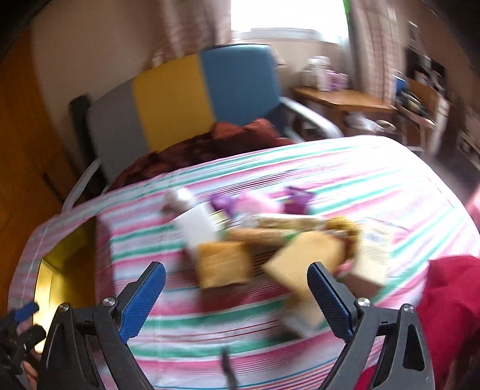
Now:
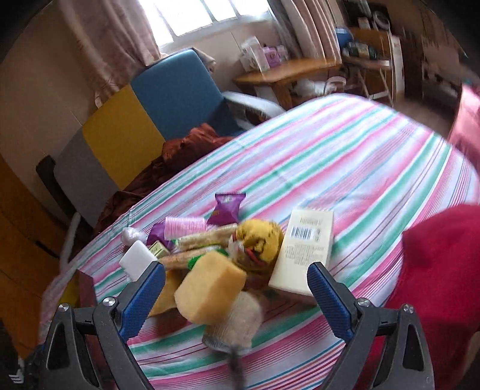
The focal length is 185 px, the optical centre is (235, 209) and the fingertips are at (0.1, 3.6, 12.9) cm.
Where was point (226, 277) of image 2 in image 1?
[337, 255]
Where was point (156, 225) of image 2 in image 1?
[216, 195]
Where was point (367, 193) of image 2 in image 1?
[406, 226]
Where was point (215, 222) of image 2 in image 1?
[287, 210]
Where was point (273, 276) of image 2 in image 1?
[356, 266]
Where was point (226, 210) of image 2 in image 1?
[300, 202]
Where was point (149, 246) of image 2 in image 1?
[209, 213]
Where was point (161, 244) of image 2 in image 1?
[226, 215]
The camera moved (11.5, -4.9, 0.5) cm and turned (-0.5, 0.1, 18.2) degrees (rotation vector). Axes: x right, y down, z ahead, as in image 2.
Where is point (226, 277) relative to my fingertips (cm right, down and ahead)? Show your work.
Same point in image 1: (337, 255)
Lens distortion: too large to triangulate
Depth: about 16.0 cm
Right of the camera: about -0.8 cm
Down from the camera: about 6.1 cm
From the fingertips = (right, down, depth) - fingertips = (-0.8, 6.1, 16.0) - (0.1, 3.6, 12.9) = (-0.9, 2.5, 3.1) cm
Between the fingers? no
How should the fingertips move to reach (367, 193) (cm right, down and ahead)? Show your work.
Same point in image 1: (406, 226)
Lens distortion: too large to triangulate
Depth: about 23.4 cm
Right of the camera: about 20.5 cm
Down from the camera: about -2.6 cm
From the fingertips = (right, down, depth) - fingertips = (20.5, -2.6, 23.4) - (0.1, 3.6, 12.9) = (20.4, -6.2, 10.5) cm
Between the fingers? no
